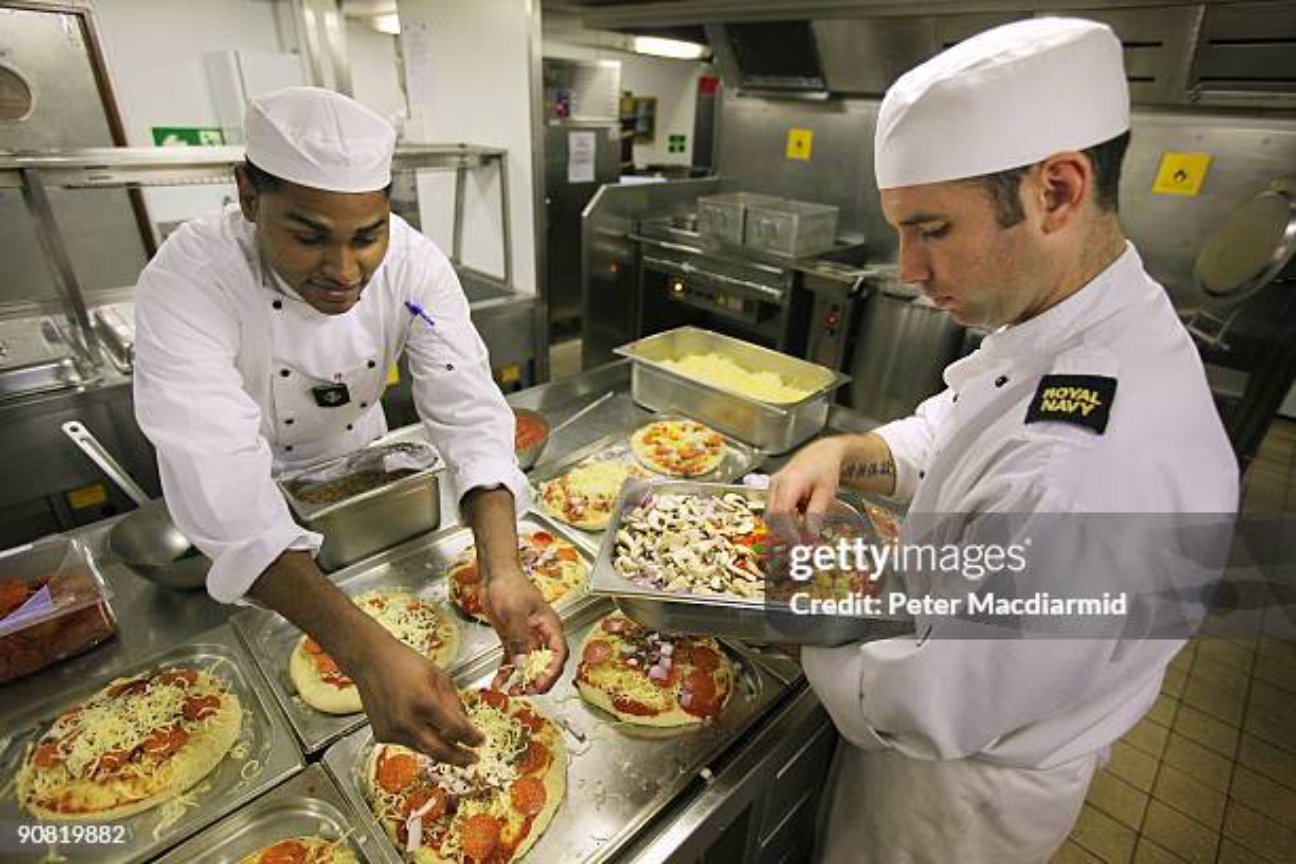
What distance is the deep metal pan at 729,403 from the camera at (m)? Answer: 1.420 meters
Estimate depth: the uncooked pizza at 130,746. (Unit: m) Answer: 0.807 meters
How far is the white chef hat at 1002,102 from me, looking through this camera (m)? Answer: 0.701 meters
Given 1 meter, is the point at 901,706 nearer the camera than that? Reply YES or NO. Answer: YES
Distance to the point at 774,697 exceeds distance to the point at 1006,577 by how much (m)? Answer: 0.208 meters
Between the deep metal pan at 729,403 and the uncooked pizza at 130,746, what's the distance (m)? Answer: 1.001 meters
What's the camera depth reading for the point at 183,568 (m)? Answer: 0.974 meters
